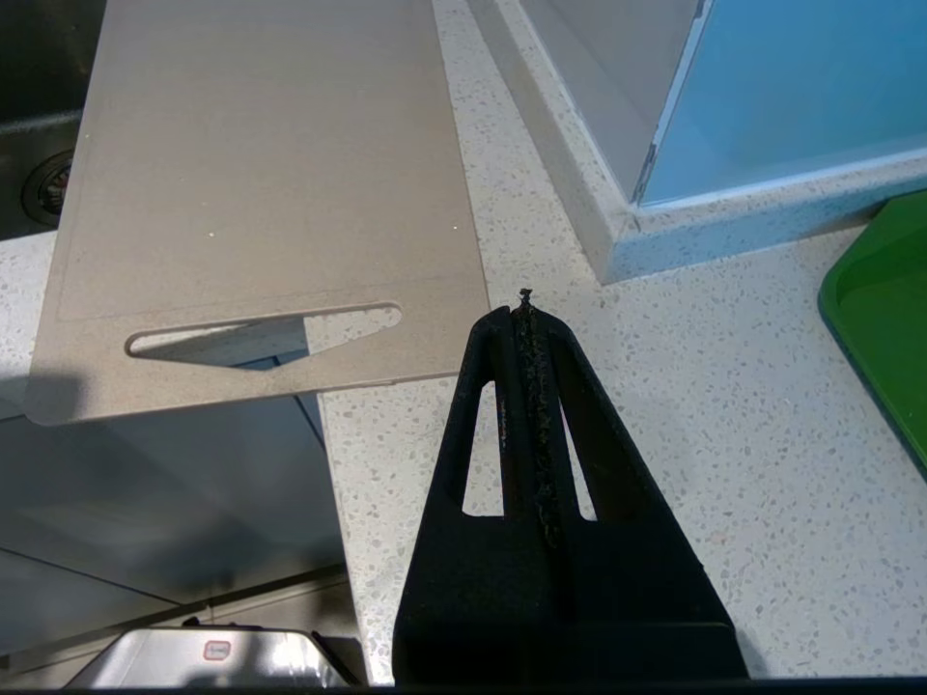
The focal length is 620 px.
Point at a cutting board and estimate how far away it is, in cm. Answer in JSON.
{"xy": [266, 192], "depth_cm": 39.9}
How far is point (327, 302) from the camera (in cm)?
36.0
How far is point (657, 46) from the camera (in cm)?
26.9
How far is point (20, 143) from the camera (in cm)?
70.6
